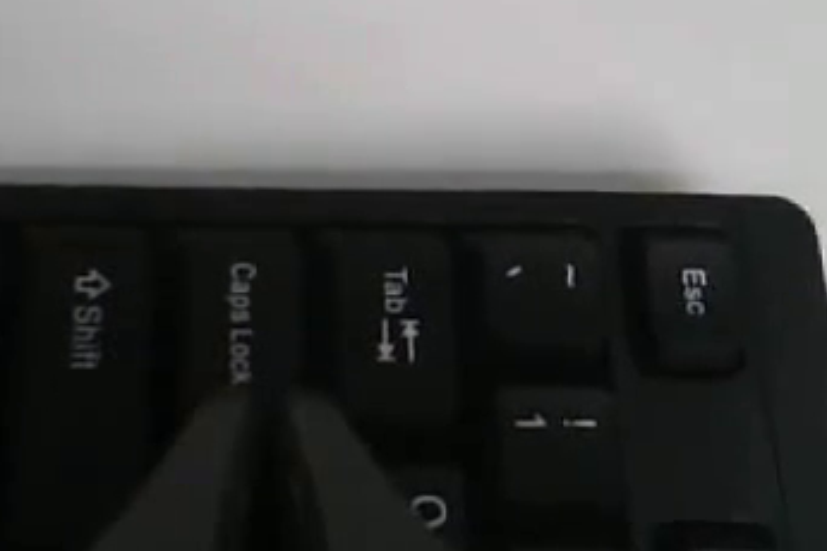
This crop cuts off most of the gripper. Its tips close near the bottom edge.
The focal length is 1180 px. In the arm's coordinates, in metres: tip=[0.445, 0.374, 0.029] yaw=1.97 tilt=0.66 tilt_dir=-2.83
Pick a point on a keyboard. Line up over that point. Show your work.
Keyboard: pixel (590, 384)
Where the gripper would land: (236, 544)
Offset right in the picture ≈ 0.042 m
Offset up in the picture ≈ 0.019 m
Picture right, in the arm's axes = (cos(yaw), sin(yaw)) = (cos(1.97), sin(1.97)) = (-0.389, 0.921)
Picture up, in the arm's axes = (-sin(yaw), cos(yaw)) = (-0.921, -0.389)
Move = offset right · picture right + offset up · picture up = 0.042 · (-0.389, 0.921) + 0.019 · (-0.921, -0.389) = (-0.034, 0.031) m
Target = tip + move = (0.445, 0.374) + (-0.034, 0.031) = (0.411, 0.405) m
Distance to move = √((-0.034)² + 0.031²) = 0.046 m
Lined up before the move (within 0.02 m)? 0.046 ≥ 0.02, so no
